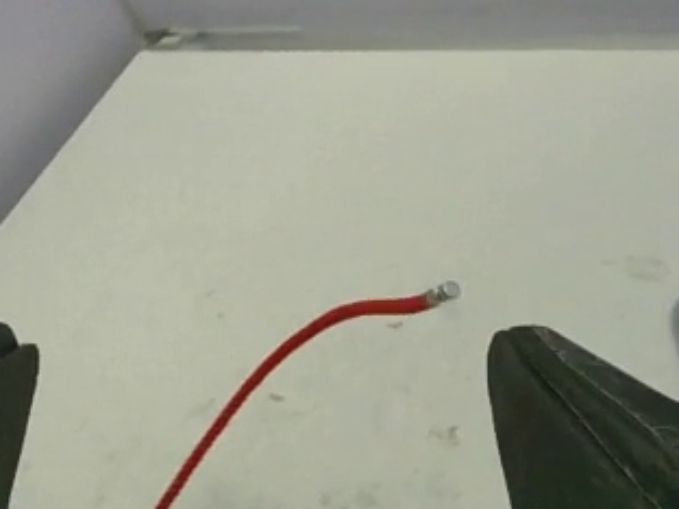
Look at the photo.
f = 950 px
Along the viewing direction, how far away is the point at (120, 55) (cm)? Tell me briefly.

The camera is 104.5 cm from the point at (120, 55).

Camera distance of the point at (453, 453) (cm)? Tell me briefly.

55.6 cm from the camera.

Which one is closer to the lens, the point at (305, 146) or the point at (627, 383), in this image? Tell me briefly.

The point at (627, 383), it seems.

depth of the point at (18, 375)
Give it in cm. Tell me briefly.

Roughly 13.9 cm from the viewpoint.

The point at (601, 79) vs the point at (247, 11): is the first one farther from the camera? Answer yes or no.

No.

